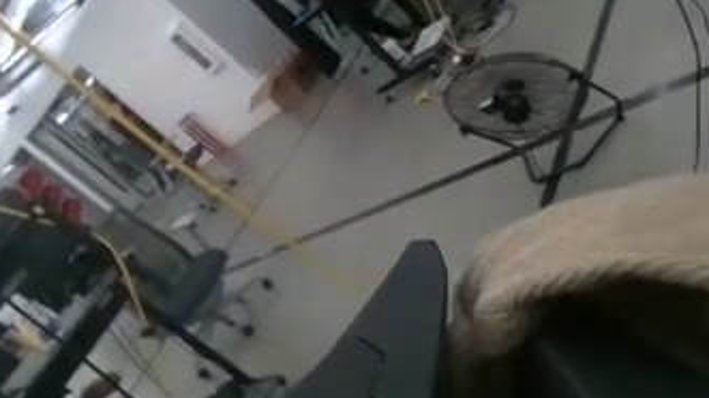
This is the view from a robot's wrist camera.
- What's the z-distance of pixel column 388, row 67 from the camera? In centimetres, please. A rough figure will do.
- 515 centimetres.
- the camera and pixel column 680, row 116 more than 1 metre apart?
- Yes.
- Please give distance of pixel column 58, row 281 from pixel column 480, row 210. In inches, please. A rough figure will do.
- 68 inches.
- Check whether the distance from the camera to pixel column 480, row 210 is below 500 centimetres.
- Yes.
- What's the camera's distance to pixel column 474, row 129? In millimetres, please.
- 2859 millimetres.
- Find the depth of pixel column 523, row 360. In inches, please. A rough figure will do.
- 3 inches.
